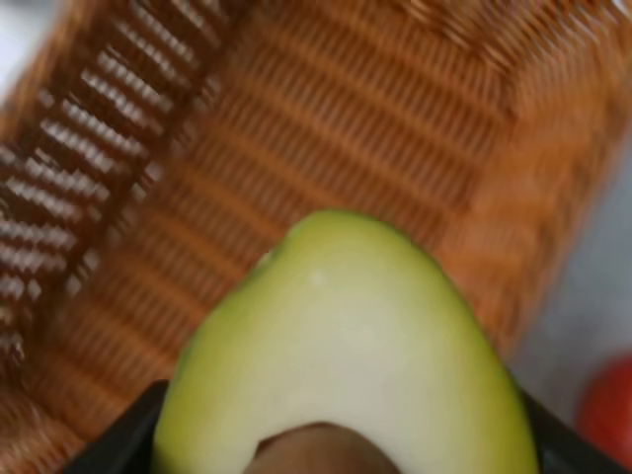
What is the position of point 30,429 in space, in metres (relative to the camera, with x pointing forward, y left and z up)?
(0.260, 0.123, -0.081)

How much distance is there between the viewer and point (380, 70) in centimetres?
29.3

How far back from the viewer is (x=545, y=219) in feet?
0.699

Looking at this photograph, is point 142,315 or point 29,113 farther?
point 142,315

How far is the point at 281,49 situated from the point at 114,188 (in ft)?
0.350

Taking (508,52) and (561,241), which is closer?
(561,241)

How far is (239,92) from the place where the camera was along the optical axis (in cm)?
29.6

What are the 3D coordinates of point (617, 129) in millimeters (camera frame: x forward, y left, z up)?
(211, -106, 39)

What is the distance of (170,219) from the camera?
289mm

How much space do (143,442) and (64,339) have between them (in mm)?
205

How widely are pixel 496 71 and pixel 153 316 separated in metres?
0.202

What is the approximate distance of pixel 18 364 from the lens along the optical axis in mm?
282

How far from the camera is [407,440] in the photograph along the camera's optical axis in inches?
3.43

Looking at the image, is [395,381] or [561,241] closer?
[395,381]

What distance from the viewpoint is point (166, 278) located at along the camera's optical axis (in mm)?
285

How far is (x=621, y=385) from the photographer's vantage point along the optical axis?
8.51 inches

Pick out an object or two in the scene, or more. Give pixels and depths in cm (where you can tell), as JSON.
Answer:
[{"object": "apple", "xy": [609, 410]}, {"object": "green fruit", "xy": [341, 326], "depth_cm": 9.1}]

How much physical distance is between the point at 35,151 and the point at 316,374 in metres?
0.203
